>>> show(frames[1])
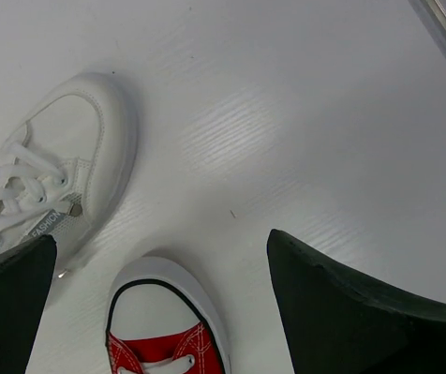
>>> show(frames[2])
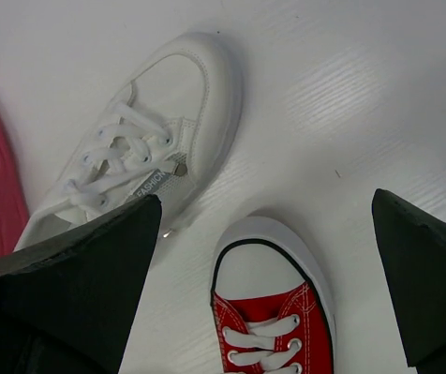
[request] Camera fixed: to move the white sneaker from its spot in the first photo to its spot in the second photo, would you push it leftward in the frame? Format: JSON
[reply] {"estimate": "no"}
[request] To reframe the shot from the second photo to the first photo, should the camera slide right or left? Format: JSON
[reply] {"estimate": "right"}
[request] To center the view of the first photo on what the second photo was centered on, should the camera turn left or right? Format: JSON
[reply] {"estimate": "left"}
